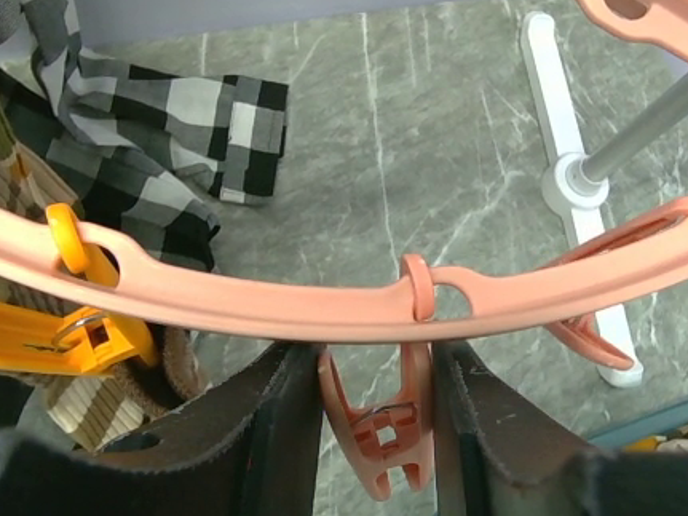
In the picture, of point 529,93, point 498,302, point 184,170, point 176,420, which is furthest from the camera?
point 529,93

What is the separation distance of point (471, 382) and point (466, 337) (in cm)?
1.3

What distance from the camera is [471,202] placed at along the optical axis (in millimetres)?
552

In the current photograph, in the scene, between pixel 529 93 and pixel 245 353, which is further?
pixel 529 93

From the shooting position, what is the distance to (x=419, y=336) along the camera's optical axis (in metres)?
0.110

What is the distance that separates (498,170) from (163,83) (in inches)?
11.74

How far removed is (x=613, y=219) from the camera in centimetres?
57.7

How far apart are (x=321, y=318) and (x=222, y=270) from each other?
386 mm

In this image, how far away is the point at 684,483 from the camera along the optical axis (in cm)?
3.2

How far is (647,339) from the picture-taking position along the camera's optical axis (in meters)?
0.542

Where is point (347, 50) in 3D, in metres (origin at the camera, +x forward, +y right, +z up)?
(0.578, 0.004, 0.191)

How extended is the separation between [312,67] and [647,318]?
38.1cm

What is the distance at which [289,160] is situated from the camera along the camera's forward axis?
52.9cm

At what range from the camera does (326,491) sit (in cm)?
44.9

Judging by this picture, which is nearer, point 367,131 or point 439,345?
point 439,345

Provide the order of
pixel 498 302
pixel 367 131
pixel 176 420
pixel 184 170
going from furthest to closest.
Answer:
pixel 367 131 > pixel 184 170 > pixel 498 302 > pixel 176 420

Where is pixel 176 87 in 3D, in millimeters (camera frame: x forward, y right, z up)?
(521, -134, 138)

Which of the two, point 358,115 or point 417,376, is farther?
point 358,115

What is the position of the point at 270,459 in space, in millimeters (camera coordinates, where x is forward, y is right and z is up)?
(72, -8, -23)

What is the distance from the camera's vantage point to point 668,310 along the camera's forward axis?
0.557m

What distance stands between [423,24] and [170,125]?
10.56 inches

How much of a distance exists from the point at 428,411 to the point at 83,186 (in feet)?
1.344

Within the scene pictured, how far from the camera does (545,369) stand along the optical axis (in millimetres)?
512
